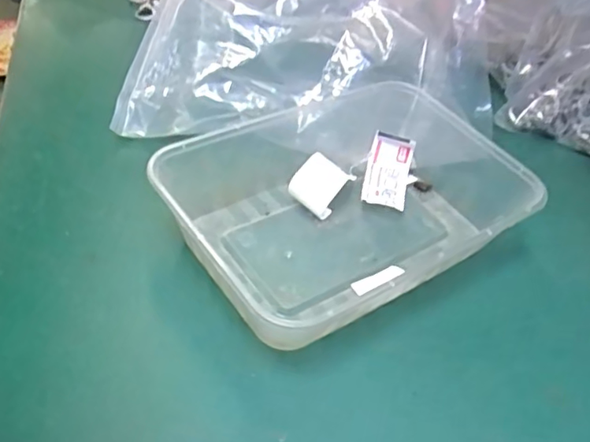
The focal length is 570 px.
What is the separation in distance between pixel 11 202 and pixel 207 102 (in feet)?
0.496

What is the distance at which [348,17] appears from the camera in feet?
1.527

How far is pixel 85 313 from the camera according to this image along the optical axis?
315mm

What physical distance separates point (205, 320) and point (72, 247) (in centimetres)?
9.9

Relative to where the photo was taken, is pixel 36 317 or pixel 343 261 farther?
pixel 343 261

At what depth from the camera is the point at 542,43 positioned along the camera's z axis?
0.483m

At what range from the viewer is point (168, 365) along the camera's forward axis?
29.7 cm

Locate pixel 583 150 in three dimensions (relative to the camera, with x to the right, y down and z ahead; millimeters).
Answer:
(238, -58, 480)

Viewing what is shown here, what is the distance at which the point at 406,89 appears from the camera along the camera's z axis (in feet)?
1.382

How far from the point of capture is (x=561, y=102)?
48.7 centimetres

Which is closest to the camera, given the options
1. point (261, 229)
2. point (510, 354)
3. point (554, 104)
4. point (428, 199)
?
point (510, 354)

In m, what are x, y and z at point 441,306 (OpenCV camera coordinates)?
(0.088, 0.052, 0.342)

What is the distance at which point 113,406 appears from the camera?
0.903 ft

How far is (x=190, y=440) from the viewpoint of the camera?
26.7 cm

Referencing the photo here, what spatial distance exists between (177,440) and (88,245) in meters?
0.142

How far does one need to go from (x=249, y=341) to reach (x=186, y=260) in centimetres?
6.9

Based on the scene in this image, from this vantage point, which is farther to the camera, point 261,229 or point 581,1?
point 581,1

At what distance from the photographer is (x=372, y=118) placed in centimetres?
43.5

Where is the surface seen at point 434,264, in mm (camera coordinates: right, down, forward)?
(88, 28, 362)

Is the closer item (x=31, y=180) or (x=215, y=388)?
(x=215, y=388)

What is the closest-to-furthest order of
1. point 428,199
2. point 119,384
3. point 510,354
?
point 119,384, point 510,354, point 428,199

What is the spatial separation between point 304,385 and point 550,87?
35.2cm

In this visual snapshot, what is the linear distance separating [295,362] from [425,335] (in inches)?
3.07
